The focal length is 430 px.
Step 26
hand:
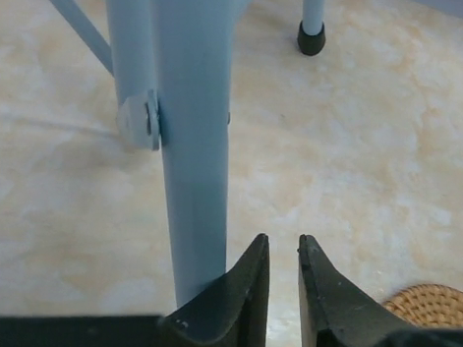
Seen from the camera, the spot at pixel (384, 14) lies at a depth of 343 millimetres.
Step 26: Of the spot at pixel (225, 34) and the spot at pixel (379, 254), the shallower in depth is the spot at pixel (225, 34).
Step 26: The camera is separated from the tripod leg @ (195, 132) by 104 millimetres.
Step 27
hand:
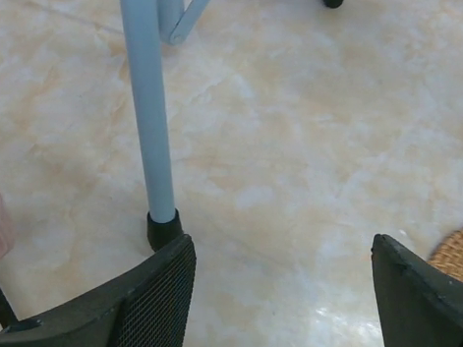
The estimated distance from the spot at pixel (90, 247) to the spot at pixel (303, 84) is 184 millimetres.
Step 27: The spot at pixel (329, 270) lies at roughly 246 millimetres from the camera.
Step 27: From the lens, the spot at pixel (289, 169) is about 279 millimetres away.
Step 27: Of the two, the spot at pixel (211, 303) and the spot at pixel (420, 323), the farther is the spot at pixel (211, 303).
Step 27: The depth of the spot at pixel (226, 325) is 230 millimetres.
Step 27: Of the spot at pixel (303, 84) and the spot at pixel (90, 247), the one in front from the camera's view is the spot at pixel (90, 247).
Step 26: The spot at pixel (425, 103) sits 301 millimetres from the camera.
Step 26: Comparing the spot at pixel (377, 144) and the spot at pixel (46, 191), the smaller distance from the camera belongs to the spot at pixel (46, 191).
